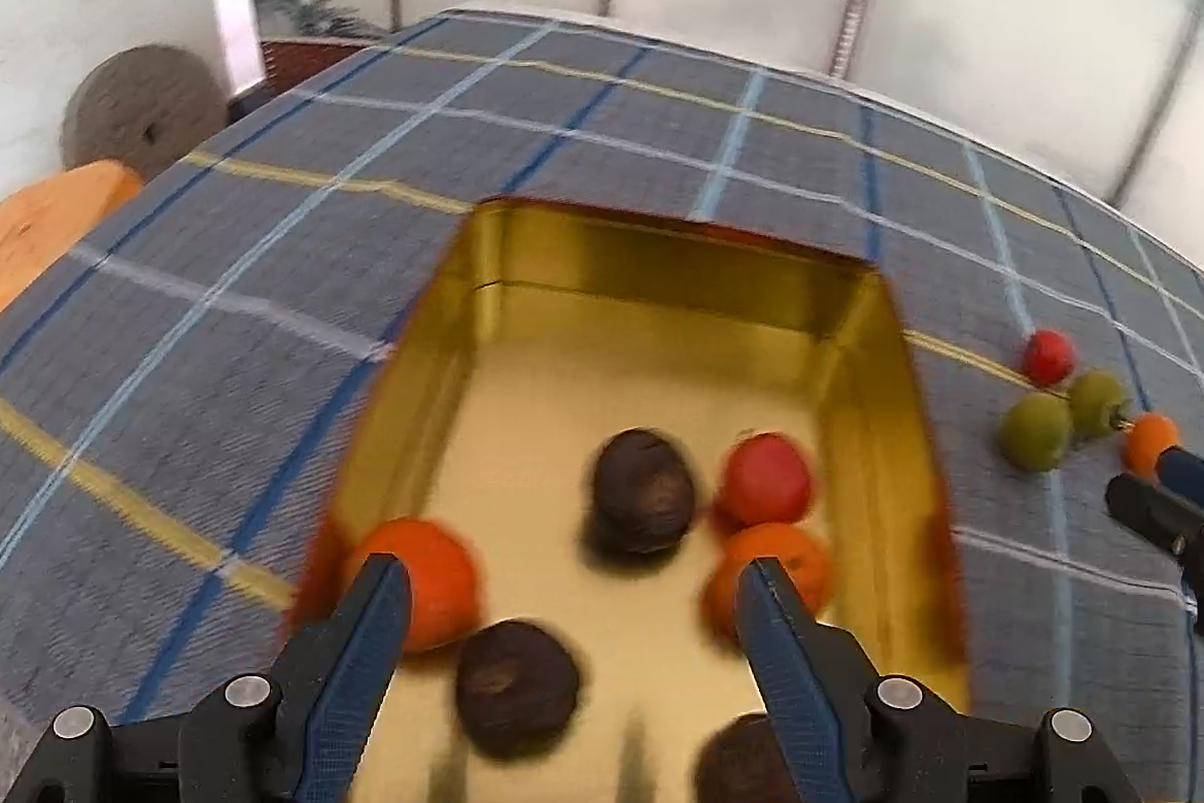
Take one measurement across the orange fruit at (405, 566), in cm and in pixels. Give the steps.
Actual span ≈ 3.9 cm
Opposite edges: (372, 530), (467, 634)
Apparent span = √((467 − 372)² + (634 − 530)²) = 141 px
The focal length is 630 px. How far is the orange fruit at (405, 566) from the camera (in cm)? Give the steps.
Depth = focal length × actual span ÷ apparent span = 630 × 3.9 ÷ 141 = 17.4 cm
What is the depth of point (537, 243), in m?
0.26
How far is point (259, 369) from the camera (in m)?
0.25
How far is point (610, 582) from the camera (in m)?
0.20
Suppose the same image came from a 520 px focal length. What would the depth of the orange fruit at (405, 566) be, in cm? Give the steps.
Depth = focal length × actual span ÷ apparent span = 520 × 3.9 ÷ 141 = 14.4 cm
